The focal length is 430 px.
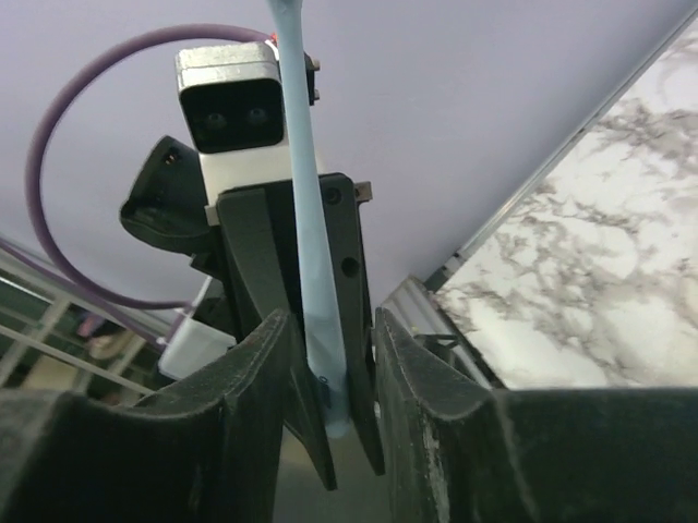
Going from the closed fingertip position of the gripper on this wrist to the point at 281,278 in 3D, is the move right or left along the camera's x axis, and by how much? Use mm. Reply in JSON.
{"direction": "left", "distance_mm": 23}

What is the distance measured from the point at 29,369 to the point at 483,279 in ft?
8.411

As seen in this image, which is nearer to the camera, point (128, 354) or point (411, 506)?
point (411, 506)

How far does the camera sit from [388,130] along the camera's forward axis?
2.023ft

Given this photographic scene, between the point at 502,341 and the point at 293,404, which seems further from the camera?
the point at 502,341

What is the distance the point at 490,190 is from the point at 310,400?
0.618m

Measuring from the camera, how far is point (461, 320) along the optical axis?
0.602 metres

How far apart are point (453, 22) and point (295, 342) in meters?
0.561

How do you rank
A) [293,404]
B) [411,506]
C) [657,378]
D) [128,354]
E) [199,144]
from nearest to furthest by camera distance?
[411,506]
[293,404]
[199,144]
[657,378]
[128,354]

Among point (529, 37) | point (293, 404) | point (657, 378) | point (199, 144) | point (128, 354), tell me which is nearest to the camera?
point (293, 404)

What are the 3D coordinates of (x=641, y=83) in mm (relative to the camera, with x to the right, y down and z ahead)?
(402, -252, 586)

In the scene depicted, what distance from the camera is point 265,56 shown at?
0.575 ft

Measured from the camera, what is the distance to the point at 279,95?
18.1 cm

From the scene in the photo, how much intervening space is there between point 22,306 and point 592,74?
2617 millimetres

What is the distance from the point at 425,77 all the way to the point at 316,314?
535 mm

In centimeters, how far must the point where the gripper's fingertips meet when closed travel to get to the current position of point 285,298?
3.5

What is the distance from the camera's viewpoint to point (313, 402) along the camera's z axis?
15.4cm

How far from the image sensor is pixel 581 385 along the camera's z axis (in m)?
0.432

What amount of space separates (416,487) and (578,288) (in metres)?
0.492

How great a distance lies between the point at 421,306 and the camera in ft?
2.246

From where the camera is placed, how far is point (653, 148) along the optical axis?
20.27 inches

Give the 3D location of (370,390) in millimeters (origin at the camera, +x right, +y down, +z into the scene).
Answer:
(7, 47, 160)

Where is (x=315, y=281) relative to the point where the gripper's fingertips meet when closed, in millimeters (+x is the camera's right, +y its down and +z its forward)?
(-7, -14, 0)

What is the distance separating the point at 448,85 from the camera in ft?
1.986

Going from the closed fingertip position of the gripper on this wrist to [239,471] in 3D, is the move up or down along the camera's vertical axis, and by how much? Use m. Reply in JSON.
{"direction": "down", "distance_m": 0.021}

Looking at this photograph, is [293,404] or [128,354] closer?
[293,404]

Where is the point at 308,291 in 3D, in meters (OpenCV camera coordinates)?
(-0.016, 0.009, 0.151)
